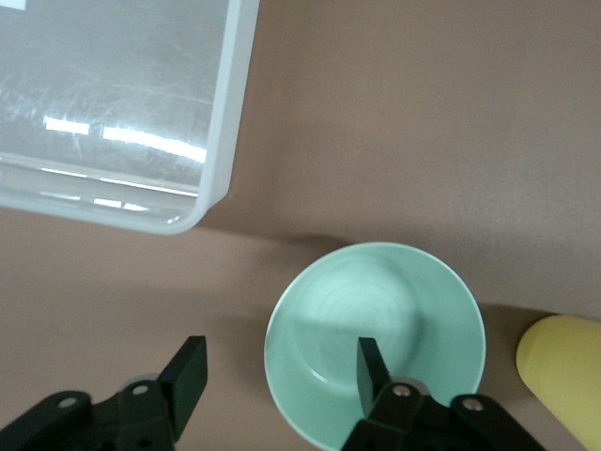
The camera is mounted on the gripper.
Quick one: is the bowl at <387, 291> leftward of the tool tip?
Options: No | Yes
No
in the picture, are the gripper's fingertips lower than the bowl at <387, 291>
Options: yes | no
yes
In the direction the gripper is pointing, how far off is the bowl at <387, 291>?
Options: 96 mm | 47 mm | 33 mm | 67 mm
67 mm
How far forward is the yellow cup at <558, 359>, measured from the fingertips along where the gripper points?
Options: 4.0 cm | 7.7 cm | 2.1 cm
4.0 cm
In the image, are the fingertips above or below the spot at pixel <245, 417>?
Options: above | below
above
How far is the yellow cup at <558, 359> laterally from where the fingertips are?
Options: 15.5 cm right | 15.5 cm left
15.5 cm right
